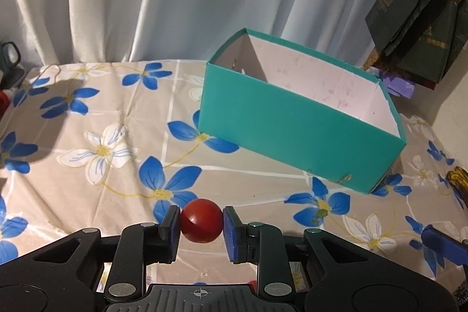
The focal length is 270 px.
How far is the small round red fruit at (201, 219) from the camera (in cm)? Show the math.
True span ≈ 2.3 cm
Edges: (201, 198), (201, 242)
Apparent span = 242 - 198 = 44 px
Distance from the camera = focal length * true span / apparent span = 270 * 2.3 / 44 = 14.1 cm
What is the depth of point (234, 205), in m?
0.303
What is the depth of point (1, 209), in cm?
24.5
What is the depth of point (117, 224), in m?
0.264
